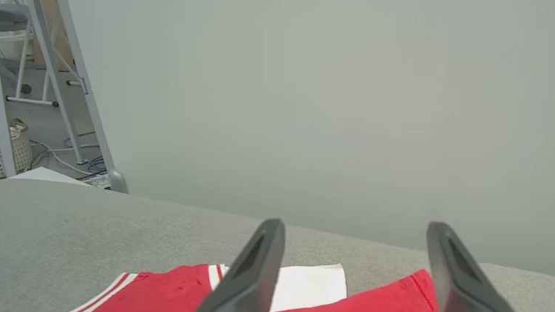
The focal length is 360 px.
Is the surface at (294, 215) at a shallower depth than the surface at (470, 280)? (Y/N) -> N
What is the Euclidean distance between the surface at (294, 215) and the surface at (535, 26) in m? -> About 0.512 m
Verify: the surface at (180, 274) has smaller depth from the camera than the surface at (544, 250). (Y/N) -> Y
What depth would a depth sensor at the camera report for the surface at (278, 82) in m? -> About 0.631 m
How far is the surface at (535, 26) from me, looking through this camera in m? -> About 0.429 m
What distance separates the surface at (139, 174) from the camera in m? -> About 0.891 m
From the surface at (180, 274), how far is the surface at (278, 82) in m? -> About 0.373 m
